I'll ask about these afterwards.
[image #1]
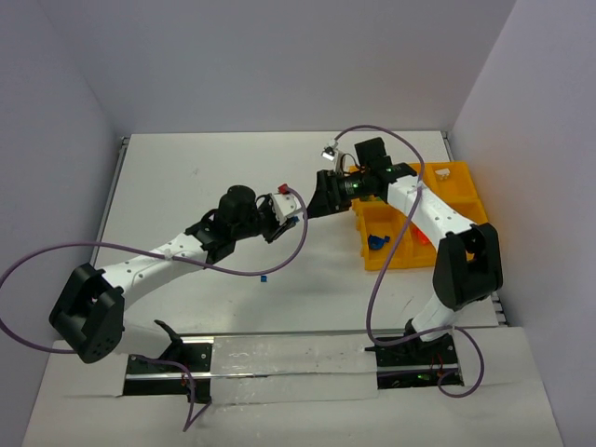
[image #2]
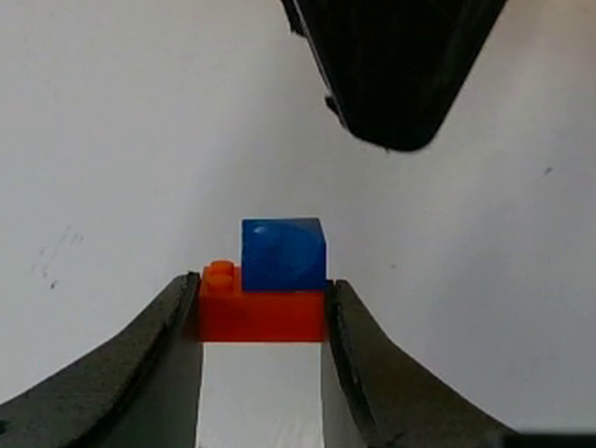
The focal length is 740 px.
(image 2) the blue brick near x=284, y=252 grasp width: 0.6 inches
